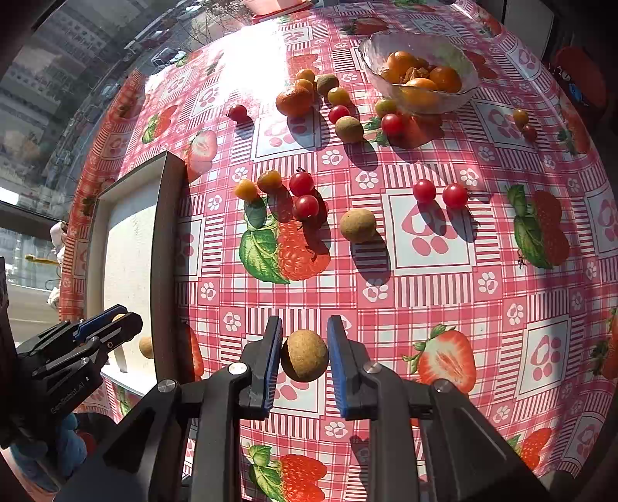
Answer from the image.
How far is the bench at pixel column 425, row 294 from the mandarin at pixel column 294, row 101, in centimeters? It comes to 21.7 cm.
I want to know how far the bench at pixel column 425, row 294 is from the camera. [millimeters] Estimated at 167 mm.
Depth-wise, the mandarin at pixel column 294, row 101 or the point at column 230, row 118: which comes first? The mandarin at pixel column 294, row 101.
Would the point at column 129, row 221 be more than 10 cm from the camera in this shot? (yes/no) Yes.
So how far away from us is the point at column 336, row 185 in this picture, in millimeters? It's roughly 202 mm from the lens.
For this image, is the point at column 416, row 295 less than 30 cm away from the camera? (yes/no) Yes.
